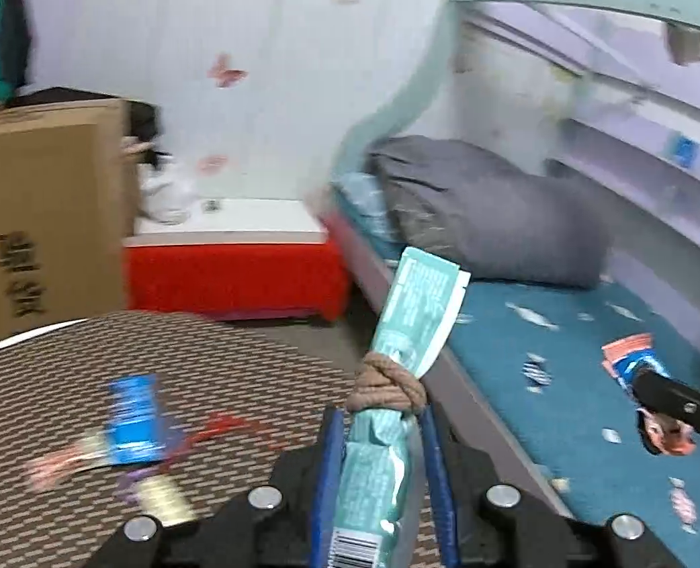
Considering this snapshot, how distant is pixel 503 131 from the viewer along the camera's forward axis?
5.855ft

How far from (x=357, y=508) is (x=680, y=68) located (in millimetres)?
2100

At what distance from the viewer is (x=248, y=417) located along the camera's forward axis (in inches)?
12.80

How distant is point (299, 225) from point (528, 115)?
4.120ft

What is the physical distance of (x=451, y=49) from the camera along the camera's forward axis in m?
1.48

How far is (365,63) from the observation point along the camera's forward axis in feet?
4.74

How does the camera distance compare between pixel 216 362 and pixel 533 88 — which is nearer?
pixel 216 362

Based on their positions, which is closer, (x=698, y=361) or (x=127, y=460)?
(x=127, y=460)

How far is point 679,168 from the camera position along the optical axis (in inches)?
48.16

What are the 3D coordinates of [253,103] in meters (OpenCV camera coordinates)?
(-0.364, -0.672, 1.403)

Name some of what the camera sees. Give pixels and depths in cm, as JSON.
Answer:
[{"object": "teal wrapper", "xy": [377, 470], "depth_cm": 9.8}, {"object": "teal sheet", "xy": [578, 390], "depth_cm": 89.1}, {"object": "red scrap", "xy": [231, 422], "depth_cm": 31.6}, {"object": "blue wrapper", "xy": [132, 420], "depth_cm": 27.0}, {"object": "packet", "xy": [632, 360], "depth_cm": 18.9}, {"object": "grey folded quilt", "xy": [484, 209], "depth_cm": 123.6}]

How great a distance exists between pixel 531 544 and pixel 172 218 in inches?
55.50

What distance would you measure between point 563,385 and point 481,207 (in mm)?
609

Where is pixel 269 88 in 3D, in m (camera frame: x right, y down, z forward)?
(-0.307, -0.727, 1.389)

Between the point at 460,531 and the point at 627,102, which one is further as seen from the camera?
the point at 627,102

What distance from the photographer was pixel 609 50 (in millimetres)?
1206

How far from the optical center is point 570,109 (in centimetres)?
180.5

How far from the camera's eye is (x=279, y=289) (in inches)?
56.97
